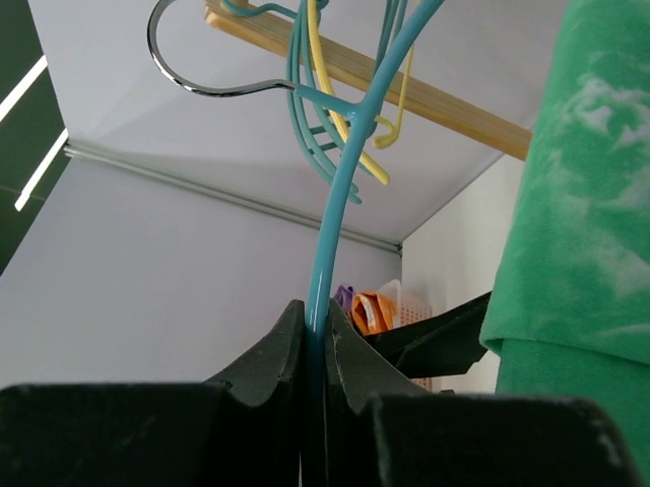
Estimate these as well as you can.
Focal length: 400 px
Q1. What is the distance between the surface at column 33, row 343 and the surface at column 265, row 221, measured point to point in centimeters? A rough figure will do. Reply in plain English.
A1. Straight-line distance, the surface at column 33, row 343 to the surface at column 265, row 221: 60cm.

Q2. farther from camera: the surface at column 215, row 167 or the surface at column 124, row 439? Reply in plain English.
A2. Comparing the surface at column 215, row 167 with the surface at column 124, row 439, the object at greater depth is the surface at column 215, row 167.

Q3. Which is nearer to the camera, would you say: the surface at column 265, row 221 or the surface at column 33, row 343? Reply in plain English.
A3. Between the surface at column 265, row 221 and the surface at column 33, row 343, the lens is nearest to the surface at column 33, row 343.

Q4. How far into the scene is the surface at column 434, row 215, counting from the camera in centimeters? A rough figure will do. Reply in plain English.
A4. The surface at column 434, row 215 has a depth from the camera of 103cm.

Q5. How much distance separates the camera from the surface at column 93, row 127 in centimeters? A rough figure will do. Reply in plain English.
A5. From the lens, the surface at column 93, row 127 is about 94cm away.

Q6. What's the range from the camera to the surface at column 649, row 344 in centimeters? A rough figure will do. Reply in plain English.
A6. The surface at column 649, row 344 lies at roughly 11cm from the camera.

Q7. Roughly how far is the surface at column 124, row 439 from the surface at column 215, row 167 in the actual scene in centimeters? A rough figure will do. Reply in plain English.
A7. The estimated distance from the surface at column 215, row 167 to the surface at column 124, row 439 is 105cm.

